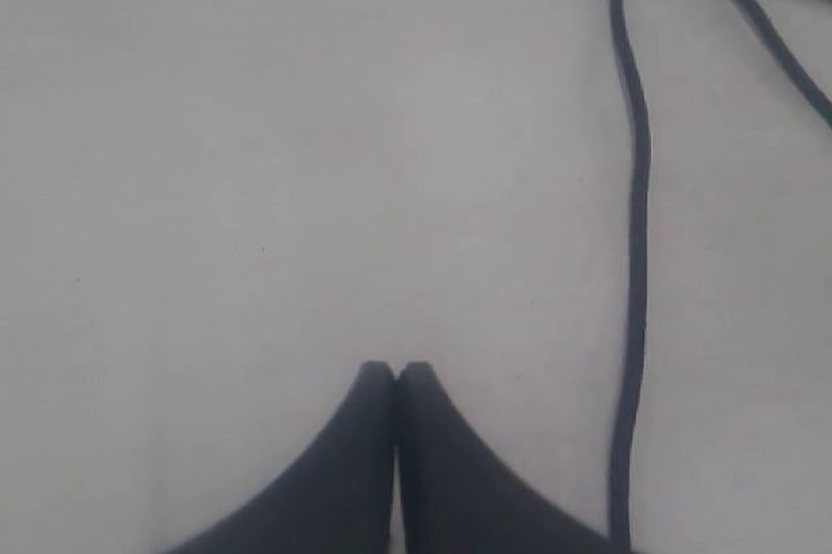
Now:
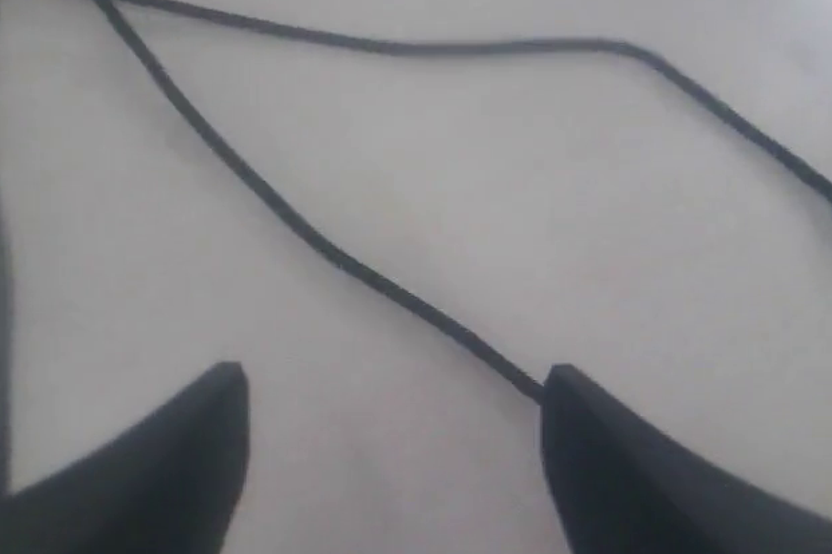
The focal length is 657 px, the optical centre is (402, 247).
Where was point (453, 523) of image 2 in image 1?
out of view
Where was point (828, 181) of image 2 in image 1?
out of view
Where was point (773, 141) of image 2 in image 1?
out of view
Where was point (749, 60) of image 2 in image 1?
out of view
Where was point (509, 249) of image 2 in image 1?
out of view
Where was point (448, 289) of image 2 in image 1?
out of view
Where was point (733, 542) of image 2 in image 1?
on the gripper
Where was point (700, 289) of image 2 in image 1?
out of view
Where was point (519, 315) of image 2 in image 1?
out of view
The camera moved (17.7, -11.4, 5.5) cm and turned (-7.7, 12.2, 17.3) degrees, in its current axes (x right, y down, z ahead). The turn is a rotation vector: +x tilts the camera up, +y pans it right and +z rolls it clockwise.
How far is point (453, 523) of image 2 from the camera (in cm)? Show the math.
Match in image 1: out of view, so can't triangulate
Depth by eye ~ 26.0 cm
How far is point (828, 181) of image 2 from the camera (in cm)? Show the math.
Match in image 1: out of view, so can't triangulate
Depth by eye ~ 35.1 cm
